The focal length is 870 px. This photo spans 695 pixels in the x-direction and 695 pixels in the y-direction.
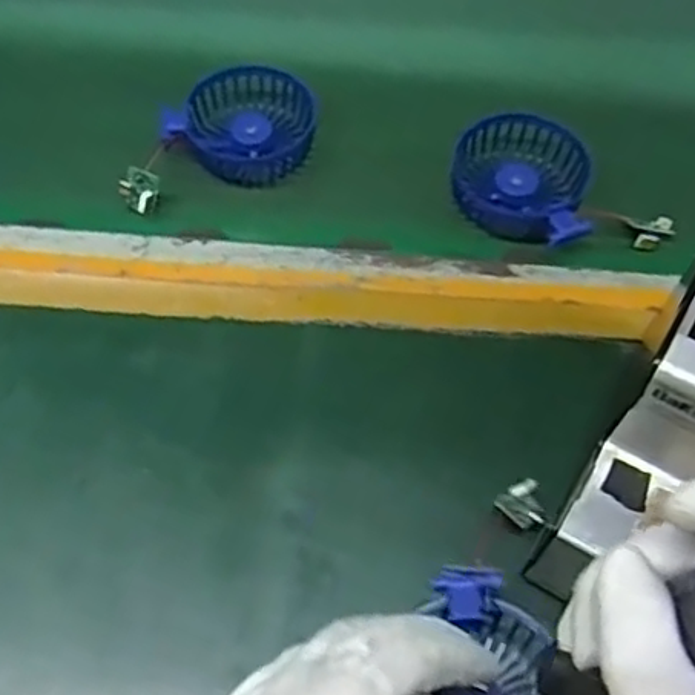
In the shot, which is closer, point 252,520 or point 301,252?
point 252,520

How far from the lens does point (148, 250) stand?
0.554 metres

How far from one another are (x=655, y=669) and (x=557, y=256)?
14.73 inches

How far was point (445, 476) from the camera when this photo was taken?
0.475 m

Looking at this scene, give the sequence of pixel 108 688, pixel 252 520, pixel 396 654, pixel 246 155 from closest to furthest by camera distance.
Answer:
pixel 396 654, pixel 108 688, pixel 252 520, pixel 246 155

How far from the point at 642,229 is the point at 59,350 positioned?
369mm

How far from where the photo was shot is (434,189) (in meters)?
0.601

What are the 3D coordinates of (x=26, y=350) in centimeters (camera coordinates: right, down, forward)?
(-19.2, 0.2, 51.7)

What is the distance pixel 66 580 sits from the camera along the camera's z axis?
452mm

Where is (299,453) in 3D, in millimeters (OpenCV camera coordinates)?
(-27, 60, 488)

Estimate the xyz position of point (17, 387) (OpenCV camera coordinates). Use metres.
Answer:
(-0.194, 0.023, 0.507)

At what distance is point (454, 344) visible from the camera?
0.517 m

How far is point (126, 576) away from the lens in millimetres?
454

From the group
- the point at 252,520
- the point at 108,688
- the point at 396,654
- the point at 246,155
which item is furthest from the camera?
the point at 246,155

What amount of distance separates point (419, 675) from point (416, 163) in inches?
14.48

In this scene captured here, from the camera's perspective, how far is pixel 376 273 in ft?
1.798

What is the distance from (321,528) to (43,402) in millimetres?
180

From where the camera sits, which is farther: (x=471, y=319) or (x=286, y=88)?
(x=286, y=88)

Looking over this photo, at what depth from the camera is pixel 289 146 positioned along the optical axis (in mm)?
584

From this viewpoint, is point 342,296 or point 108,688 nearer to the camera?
point 108,688

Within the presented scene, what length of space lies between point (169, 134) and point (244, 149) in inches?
1.99

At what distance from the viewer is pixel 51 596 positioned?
0.448 metres

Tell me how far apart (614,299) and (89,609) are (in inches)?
13.67
